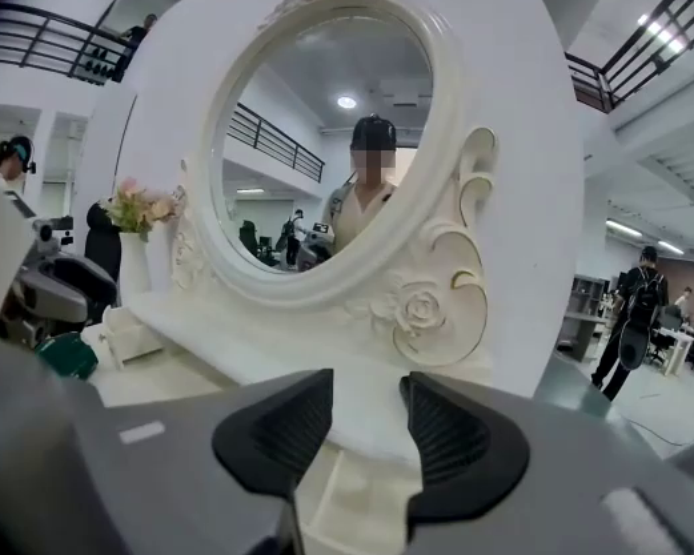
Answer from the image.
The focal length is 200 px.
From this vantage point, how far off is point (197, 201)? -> 14.4 inches
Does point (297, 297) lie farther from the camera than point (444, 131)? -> Yes
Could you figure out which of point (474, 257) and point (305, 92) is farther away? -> Point (305, 92)
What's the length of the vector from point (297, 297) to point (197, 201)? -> 12.5 inches
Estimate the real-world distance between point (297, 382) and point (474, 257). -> 8.6 inches
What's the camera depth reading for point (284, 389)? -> 2.8 inches
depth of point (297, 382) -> 3.2 inches
